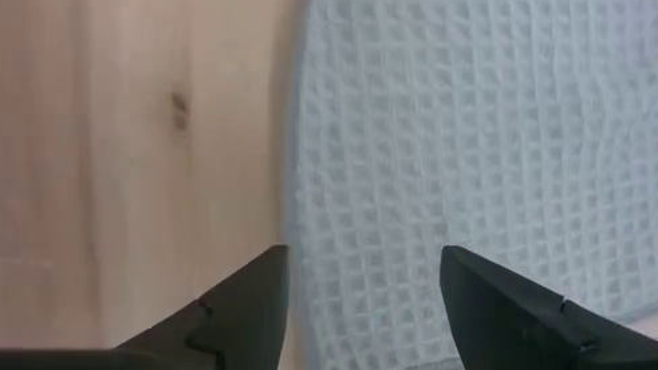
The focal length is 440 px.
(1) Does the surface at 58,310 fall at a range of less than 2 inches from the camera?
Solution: no
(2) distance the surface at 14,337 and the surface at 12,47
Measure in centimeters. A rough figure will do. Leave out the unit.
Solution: 7
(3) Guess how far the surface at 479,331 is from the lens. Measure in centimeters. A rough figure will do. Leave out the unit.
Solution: 9
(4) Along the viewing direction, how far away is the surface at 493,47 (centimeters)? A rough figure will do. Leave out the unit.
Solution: 14
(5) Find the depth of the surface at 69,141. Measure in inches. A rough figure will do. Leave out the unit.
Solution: 4
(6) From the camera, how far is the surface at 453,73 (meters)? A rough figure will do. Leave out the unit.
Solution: 0.13
